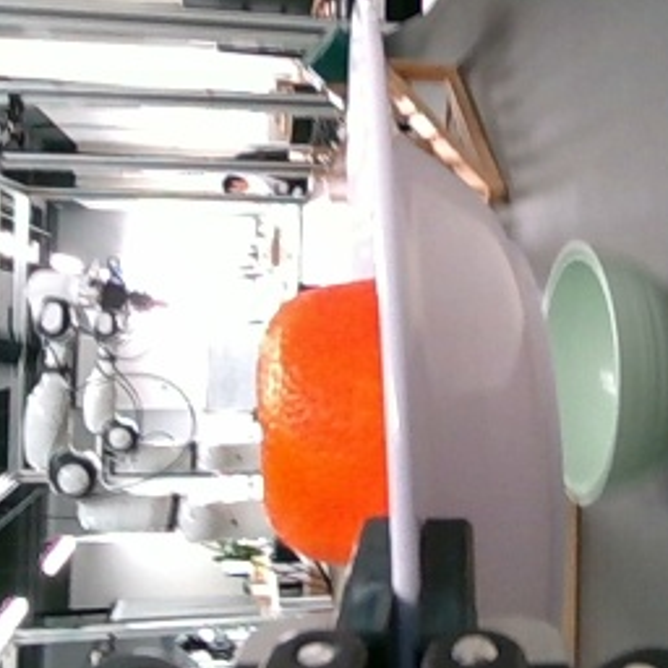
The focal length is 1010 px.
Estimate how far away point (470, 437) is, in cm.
16.3
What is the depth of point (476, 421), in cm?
16.5
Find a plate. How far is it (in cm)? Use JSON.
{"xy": [499, 366], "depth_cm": 17.2}
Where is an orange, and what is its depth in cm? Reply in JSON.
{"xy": [327, 418], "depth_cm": 19.6}
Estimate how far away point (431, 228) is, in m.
0.179
